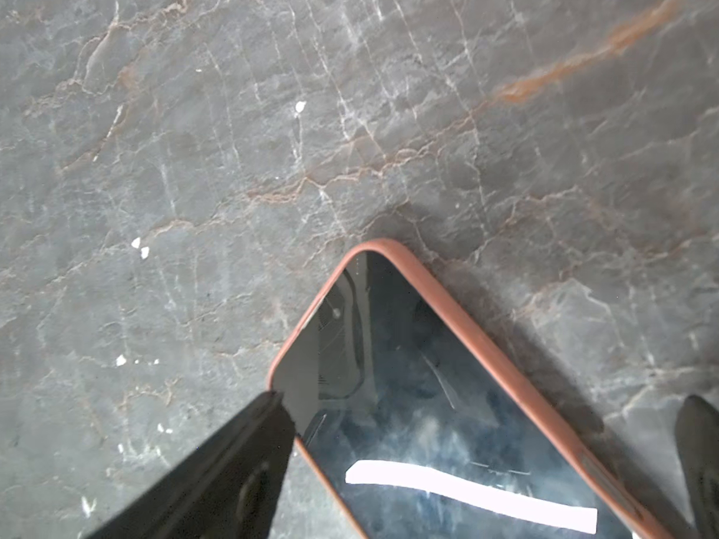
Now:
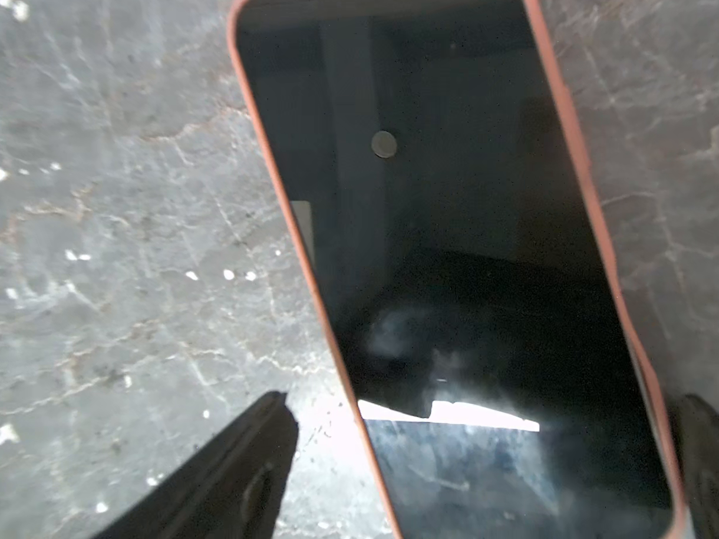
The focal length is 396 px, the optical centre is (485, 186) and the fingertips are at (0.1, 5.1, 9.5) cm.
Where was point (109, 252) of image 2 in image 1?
[185, 431]
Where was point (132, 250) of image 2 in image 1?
[200, 432]
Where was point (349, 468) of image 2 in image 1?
out of view
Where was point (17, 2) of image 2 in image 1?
[143, 246]
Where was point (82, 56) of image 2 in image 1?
[179, 288]
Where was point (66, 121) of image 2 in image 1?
[165, 331]
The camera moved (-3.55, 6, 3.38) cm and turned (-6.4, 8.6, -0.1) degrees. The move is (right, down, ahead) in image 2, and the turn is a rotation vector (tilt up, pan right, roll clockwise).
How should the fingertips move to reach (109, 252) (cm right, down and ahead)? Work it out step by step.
Match in image 1: (185, 431)
Lens distortion: small, but non-square pixels can throw off triangulation
Depth by eye ≈ 12.5 cm
Right of the camera = (x − centre x) × depth / focal length = (109 − 485) × 12.5 / 396 = -11.9 cm
Down from the camera = (y − centre y) × depth / focal length = (252 − 186) × 12.5 / 396 = 2.1 cm
From the fingertips = (right, down, depth) − fingertips = (-11.9, 2.1, 12.5) − (0.1, 5.1, 9.5) = (-12.0, -3.0, 3.0) cm
Between the fingers? no
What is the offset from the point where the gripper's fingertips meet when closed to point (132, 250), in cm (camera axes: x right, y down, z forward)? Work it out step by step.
Match in image 1: (200, 432)
Lens distortion: small, but non-square pixels can throw off triangulation
Depth by eye ≈ 12.3 cm
Right of the camera ≈ -11.0 cm
Down from the camera ≈ 1.8 cm
From the fingertips = (right, down, depth) − fingertips = (-11.0, 1.8, 12.3) − (0.1, 5.1, 9.5) = (-11.1, -3.3, 2.8) cm
Between the fingers? no
